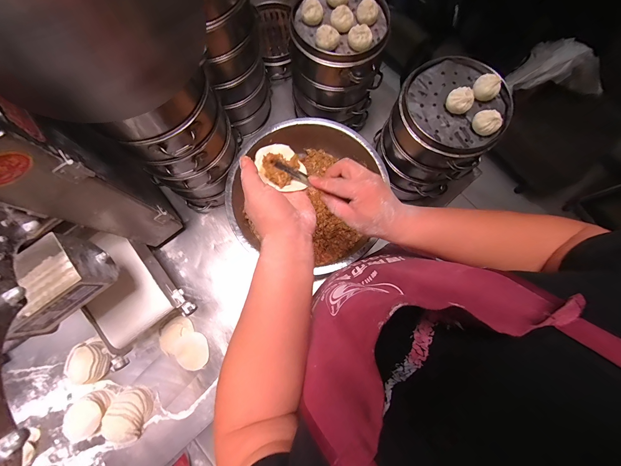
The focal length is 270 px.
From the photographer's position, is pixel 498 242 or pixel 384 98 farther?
pixel 384 98

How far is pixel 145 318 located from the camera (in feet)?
1.75

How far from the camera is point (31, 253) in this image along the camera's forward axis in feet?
1.28

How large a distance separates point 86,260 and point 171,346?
11.84 inches

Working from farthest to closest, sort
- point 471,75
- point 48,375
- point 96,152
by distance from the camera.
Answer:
point 48,375 → point 471,75 → point 96,152

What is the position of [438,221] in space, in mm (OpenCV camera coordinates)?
(168, -15, 352)

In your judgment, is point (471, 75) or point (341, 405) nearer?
point (341, 405)

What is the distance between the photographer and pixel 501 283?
0.795 ft

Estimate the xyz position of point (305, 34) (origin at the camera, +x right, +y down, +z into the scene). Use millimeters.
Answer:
(-10, -381, 514)

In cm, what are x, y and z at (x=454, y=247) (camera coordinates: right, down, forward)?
(18.3, 1.8, 34.1)

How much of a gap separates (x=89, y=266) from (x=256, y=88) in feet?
1.65

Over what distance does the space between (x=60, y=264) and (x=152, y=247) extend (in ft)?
0.72

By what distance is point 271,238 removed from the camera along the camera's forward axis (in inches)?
11.63

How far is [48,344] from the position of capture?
0.60m

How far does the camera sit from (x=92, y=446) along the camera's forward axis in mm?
571

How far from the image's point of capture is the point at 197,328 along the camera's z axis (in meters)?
0.62

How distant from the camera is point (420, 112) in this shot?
481 mm

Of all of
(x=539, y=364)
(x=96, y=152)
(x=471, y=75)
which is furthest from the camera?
(x=471, y=75)

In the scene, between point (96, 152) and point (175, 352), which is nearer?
point (96, 152)

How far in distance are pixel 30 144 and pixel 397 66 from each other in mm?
2004

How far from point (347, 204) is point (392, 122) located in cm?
27.3

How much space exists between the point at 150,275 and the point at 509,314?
0.57 metres

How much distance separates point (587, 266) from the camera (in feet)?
0.75
